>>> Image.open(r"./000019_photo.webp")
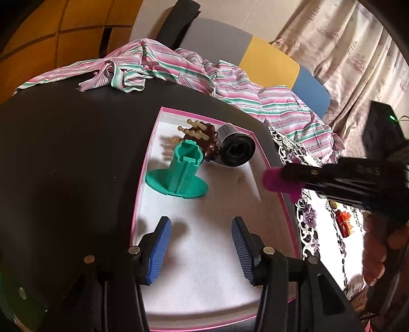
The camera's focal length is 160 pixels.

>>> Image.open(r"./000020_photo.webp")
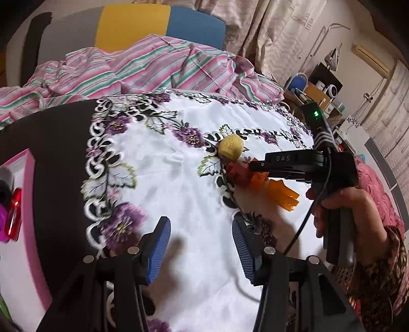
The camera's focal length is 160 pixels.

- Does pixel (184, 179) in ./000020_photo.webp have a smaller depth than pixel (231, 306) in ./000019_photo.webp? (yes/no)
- No
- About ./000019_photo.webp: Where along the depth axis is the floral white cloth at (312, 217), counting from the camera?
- 26.0 centimetres
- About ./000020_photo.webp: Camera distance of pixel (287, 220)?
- 23.2 centimetres
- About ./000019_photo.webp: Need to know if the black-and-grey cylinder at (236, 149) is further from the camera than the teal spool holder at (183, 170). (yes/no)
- Yes
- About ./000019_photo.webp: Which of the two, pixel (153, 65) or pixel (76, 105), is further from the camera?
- Pixel (153, 65)
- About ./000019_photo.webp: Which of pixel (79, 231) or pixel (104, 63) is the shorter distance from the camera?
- Pixel (79, 231)
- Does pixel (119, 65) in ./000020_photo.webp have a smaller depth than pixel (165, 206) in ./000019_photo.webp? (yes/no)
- No
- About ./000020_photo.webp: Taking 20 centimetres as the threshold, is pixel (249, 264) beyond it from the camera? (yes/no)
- No
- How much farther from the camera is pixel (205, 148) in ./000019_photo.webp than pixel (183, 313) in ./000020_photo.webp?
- 7.7 centimetres
